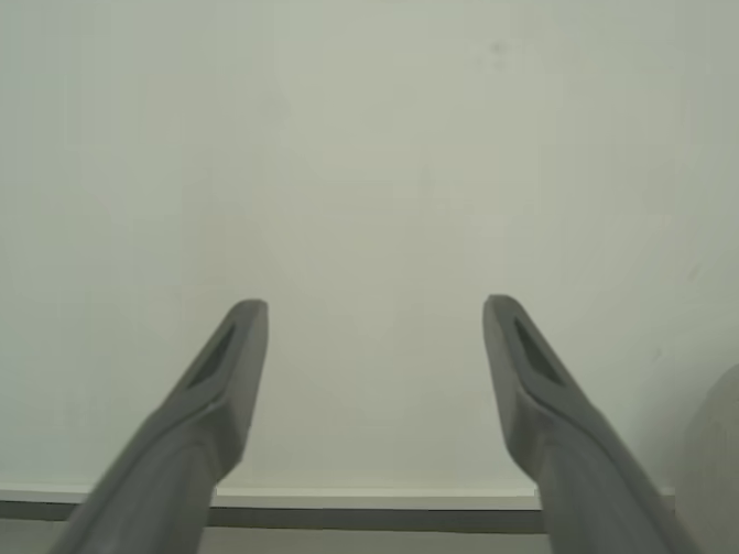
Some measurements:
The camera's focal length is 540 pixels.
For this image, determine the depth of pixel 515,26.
465 millimeters.
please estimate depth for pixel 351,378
618 millimeters.
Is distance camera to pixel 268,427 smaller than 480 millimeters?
No.
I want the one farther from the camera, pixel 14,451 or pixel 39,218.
Pixel 14,451.
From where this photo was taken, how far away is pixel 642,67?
456 millimeters.
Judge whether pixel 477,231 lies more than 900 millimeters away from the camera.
No.
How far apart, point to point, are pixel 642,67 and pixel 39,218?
641 millimeters.
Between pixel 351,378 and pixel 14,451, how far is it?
517 millimeters.
